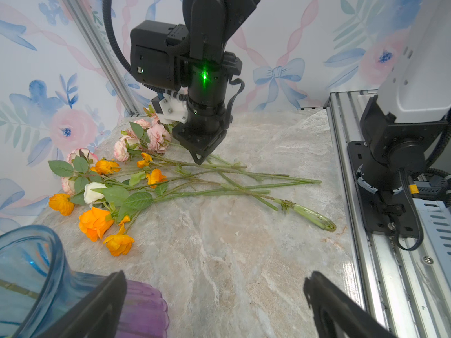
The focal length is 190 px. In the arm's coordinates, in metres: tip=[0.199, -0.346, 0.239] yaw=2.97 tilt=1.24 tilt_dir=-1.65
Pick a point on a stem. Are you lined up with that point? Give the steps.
Stem: at (12, 286)
Going straight down, the gripper lands at: (253, 335)
Offset right in the picture ≈ -0.187 m
Offset up in the picture ≈ 0.019 m
Picture right, in the arm's axes = (cos(yaw), sin(yaw)) = (cos(2.97), sin(2.97)) = (-0.985, 0.171)
Picture up, in the arm's axes = (-sin(yaw), cos(yaw)) = (-0.171, -0.985)
Move = offset right · picture right + offset up · picture up = -0.187 · (-0.985, 0.171) + 0.019 · (-0.171, -0.985) = (0.181, -0.051) m
New position = tip + move = (0.199, -0.346) + (0.181, -0.051) = (0.380, -0.397) m
Distance to move = √(0.181² + (-0.051)²) = 0.188 m
Lined up (within 0.02 m)? 0.188 ≥ 0.02, so no
